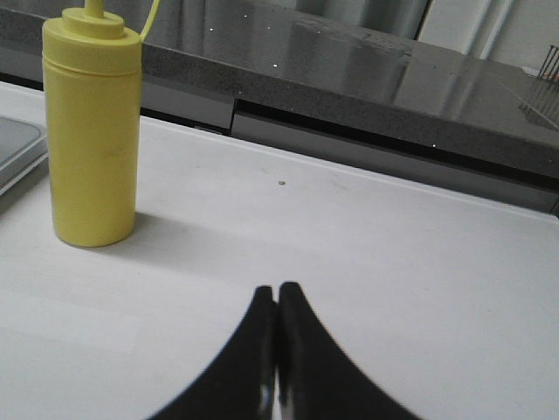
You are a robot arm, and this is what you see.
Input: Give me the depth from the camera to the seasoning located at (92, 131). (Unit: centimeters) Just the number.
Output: 29.3
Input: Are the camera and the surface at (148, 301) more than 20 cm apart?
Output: yes
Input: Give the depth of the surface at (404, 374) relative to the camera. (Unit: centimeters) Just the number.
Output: 31.0
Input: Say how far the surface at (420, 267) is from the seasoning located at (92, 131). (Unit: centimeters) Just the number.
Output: 31.8
